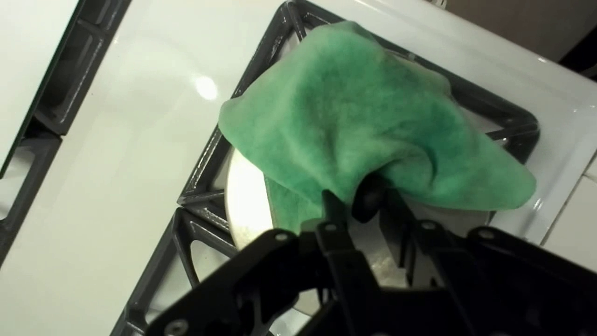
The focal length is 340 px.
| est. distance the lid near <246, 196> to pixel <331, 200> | 3 inches |
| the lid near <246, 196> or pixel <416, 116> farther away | the lid near <246, 196> |
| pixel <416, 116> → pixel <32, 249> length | 16 inches |
